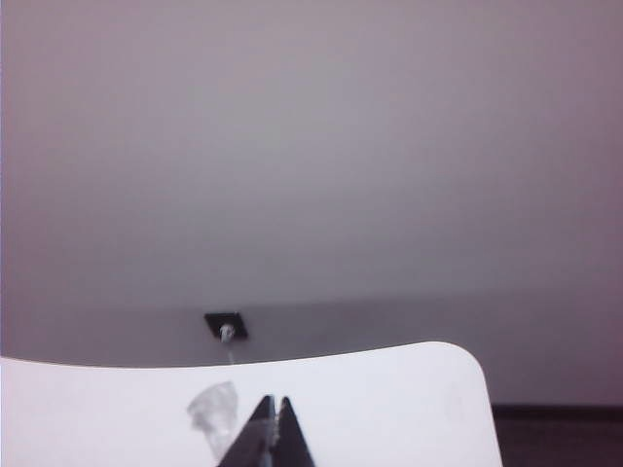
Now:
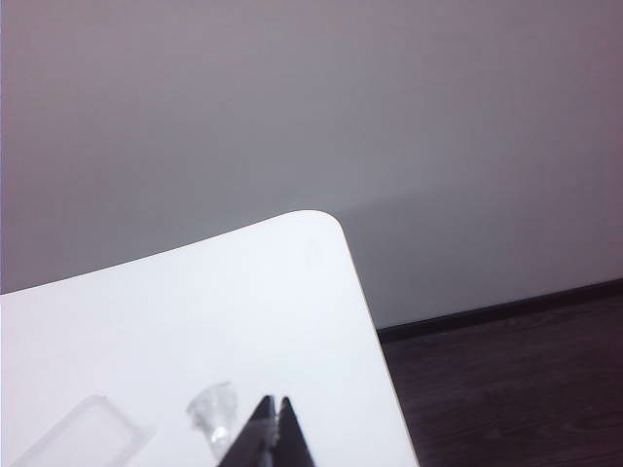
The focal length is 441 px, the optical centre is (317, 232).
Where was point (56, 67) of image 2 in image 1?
[240, 153]
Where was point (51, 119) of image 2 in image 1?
[227, 191]
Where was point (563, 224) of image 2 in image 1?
out of view
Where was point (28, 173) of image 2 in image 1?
[200, 229]
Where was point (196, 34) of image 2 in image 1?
[363, 138]
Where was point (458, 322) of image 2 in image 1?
[577, 414]
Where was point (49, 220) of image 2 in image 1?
[208, 266]
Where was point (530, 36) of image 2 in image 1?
out of view
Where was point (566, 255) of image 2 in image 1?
out of view
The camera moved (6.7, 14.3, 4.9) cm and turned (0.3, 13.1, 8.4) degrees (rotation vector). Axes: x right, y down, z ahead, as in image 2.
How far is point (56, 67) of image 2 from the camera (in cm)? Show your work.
Same point in image 1: (240, 153)
Lens distortion: small
Without the rotation = (240, 153) rotated by (-0.3, -13.1, -8.4) degrees = (119, 170)
Parallax in y = 170 - 67 = 103 px
Pixels from centre = 170 - 232 = -62 px
Depth = (focal length * move down - pixels from centre * move ahead) / parallax = (441 * 14.3 - (-62) * 4.9) / 103 = (6306.3 - (-303.8)) / 103 = 6610.1 / 103 = 64.2 cm
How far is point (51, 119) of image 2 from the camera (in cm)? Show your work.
Same point in image 1: (227, 191)
Lens distortion: small
Without the rotation = (227, 191) rotated by (-0.3, -13.1, -8.4) degrees = (110, 213)
Parallax in y = 213 - 119 = 94 px
Pixels from centre = 213 - 232 = -19 px
Depth = (focal length * move down - pixels from centre * move ahead) / parallax = (441 * 14.3 - (-19) * 4.9) / 94 = (6306.3 - (-93.1)) / 94 = 6399.4 / 94 = 68.1 cm
